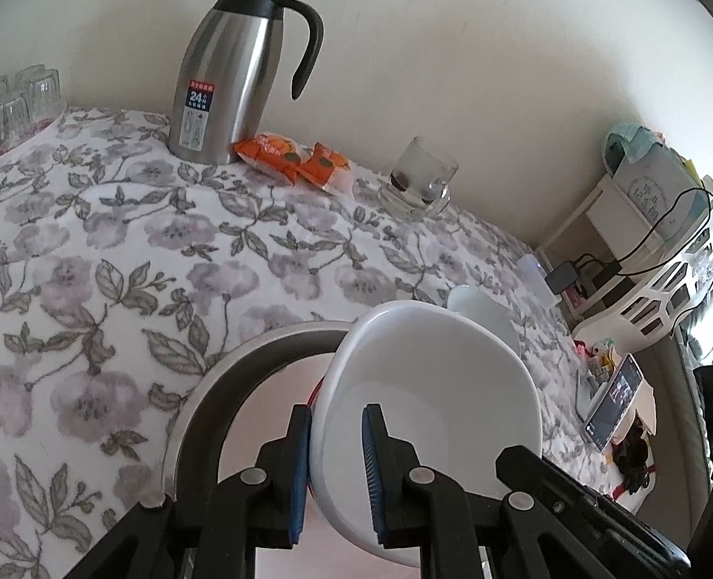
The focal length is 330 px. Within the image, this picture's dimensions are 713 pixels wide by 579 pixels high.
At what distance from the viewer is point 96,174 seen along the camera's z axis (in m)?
0.29

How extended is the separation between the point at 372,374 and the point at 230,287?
7.17 inches

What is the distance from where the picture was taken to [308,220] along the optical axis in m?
0.39

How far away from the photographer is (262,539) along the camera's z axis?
0.06m

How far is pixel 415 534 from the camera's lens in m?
0.06

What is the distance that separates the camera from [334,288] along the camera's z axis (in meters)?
0.34

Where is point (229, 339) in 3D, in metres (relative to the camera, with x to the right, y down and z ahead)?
(-0.104, 0.040, 0.253)

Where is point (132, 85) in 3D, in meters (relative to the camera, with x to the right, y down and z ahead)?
(-0.366, -0.367, 0.380)

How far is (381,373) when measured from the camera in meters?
0.16

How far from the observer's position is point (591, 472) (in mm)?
356

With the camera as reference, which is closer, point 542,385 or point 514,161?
point 542,385

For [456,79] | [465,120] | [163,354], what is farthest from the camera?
[465,120]

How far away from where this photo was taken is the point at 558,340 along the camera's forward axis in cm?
51.6

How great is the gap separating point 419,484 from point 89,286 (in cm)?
29.4

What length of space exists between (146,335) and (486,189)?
0.66m

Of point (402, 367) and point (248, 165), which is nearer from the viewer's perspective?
point (402, 367)

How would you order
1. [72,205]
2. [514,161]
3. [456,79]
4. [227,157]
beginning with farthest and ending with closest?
[514,161], [456,79], [227,157], [72,205]

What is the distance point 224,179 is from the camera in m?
0.38

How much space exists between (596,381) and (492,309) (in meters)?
0.33

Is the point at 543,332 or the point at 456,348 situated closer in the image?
the point at 456,348

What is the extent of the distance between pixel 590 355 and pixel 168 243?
0.76m

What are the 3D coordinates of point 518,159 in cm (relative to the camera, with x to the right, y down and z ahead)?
(33.5, -27.6, 58.2)

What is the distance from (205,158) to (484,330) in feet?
1.29
